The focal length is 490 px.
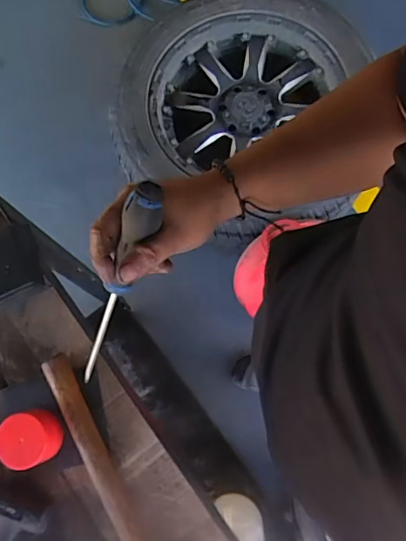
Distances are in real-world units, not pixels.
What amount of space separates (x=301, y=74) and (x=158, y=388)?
965mm

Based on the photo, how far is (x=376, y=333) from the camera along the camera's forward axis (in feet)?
0.94

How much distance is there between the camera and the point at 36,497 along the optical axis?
62.0 cm

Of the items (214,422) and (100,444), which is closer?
(100,444)

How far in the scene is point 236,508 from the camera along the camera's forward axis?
3.743 feet

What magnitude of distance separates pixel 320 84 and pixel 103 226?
3.875 ft

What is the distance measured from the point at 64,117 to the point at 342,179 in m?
1.70

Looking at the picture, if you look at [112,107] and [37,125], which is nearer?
[112,107]

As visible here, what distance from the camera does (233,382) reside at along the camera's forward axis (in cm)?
138.9

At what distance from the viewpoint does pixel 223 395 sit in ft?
4.54

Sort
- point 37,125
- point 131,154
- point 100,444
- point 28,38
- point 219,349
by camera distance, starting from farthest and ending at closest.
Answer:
point 37,125 > point 28,38 > point 219,349 > point 131,154 > point 100,444

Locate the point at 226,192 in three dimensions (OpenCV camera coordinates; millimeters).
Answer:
(21, -69, 427)

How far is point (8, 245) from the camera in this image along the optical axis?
2.009ft

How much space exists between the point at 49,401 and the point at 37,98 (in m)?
1.58

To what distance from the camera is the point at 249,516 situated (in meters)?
1.13

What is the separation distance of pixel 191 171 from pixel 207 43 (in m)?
0.39

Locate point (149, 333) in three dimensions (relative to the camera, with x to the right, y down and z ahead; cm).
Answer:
(-14.7, 17.2, 136.2)

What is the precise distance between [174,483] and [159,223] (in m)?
0.37

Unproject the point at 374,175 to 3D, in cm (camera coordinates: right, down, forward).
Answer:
(15.7, -8.7, 44.5)

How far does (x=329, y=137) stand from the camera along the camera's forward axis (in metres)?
0.44

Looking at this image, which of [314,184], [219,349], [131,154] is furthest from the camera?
[219,349]

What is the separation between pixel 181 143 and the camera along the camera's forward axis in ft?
4.37

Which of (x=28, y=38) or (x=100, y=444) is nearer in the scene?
(x=100, y=444)
